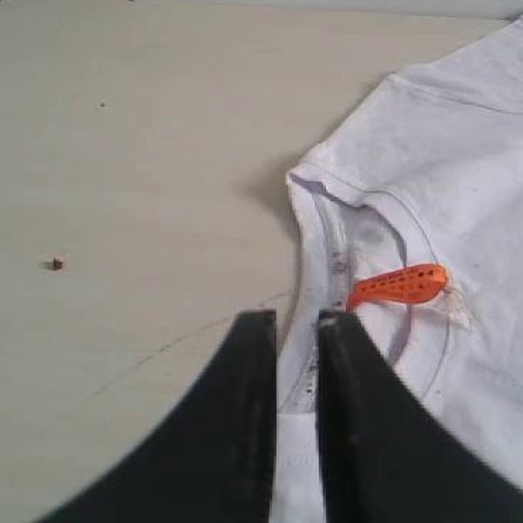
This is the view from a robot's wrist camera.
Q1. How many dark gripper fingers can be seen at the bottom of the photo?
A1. Two fingers

Q2. Does the collar located at (322, 214) lie closer than 17 centimetres to the tips of the claw?
A2. No.

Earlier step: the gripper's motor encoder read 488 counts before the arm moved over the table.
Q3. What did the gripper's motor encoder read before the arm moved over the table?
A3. The gripper's motor encoder read 488 counts.

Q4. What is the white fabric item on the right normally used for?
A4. It is normally worn as clothing on the upper body.

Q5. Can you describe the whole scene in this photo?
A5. A white piece of clothing lies on a pale, beige surface, with an orange object with dark markings resting on it. A tiny dark red object sits on the bare surface to the left. Two dark gripper fingers reach in from the bottom edge.

